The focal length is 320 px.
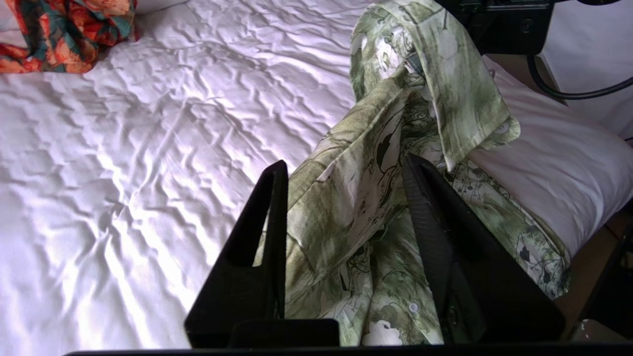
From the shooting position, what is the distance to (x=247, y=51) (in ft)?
2.454

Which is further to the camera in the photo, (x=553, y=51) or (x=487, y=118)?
(x=553, y=51)

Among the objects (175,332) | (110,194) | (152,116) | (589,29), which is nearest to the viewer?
(175,332)

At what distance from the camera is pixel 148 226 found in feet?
1.702

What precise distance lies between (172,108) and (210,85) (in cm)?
9.2

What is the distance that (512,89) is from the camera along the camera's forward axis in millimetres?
674

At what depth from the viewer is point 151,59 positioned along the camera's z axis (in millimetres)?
730

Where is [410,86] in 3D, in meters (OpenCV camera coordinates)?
(0.059, -0.062, 0.201)

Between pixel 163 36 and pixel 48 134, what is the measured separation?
0.343m

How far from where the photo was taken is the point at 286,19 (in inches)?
31.32

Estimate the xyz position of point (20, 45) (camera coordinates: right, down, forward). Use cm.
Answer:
(-63.0, -29.9, 68.7)

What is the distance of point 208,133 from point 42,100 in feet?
1.205

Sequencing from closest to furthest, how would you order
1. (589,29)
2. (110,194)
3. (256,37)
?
1. (110,194)
2. (256,37)
3. (589,29)

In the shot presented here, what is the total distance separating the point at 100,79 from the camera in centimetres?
69.8

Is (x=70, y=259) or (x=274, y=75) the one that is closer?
(x=70, y=259)

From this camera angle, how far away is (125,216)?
1.740 ft

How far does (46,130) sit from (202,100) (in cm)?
29.5

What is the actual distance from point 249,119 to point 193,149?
120 mm

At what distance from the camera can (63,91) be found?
67.6cm

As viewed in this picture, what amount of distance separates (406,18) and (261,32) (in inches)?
26.50

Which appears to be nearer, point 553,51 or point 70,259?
point 70,259

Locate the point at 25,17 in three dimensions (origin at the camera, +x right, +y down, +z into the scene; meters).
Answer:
(-0.593, -0.346, 0.660)

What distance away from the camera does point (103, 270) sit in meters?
0.484
